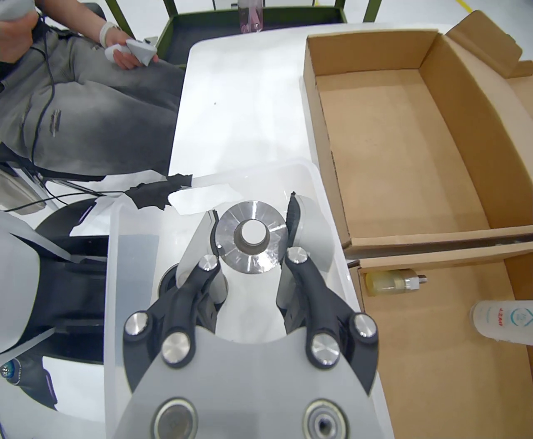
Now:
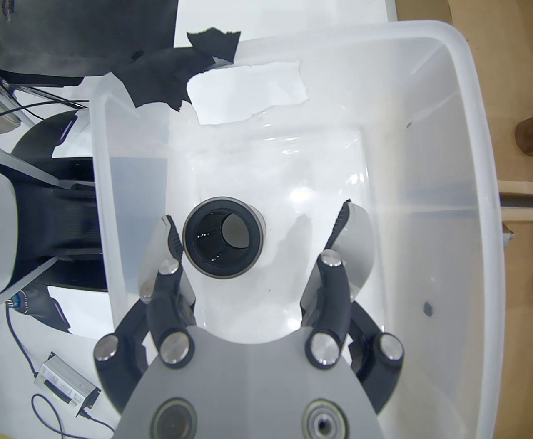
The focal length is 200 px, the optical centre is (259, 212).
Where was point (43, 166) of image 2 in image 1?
[60, 243]
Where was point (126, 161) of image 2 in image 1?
[128, 241]
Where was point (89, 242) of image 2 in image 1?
[88, 314]
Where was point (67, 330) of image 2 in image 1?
[54, 406]
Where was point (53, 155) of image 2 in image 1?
[70, 234]
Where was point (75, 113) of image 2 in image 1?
[95, 200]
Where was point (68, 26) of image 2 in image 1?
[99, 142]
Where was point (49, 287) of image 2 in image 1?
[43, 358]
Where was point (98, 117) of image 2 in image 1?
[114, 215]
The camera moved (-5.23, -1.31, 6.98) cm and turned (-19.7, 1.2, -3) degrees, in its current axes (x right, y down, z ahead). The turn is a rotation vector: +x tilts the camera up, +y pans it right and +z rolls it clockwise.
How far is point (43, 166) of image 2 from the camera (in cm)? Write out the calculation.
Same point in image 1: (60, 243)
Lens distortion: too large to triangulate
Estimated depth ≈ 45.9 cm
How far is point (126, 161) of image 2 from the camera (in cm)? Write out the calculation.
Same point in image 1: (128, 241)
Lens distortion: small
Corrected for the turn = (128, 241) rotated by (19.7, -1.2, 3) degrees = (120, 164)
Shift in x = 120 - 126 = -6 px, too small to triangulate
Estimated depth ≈ 12.0 cm
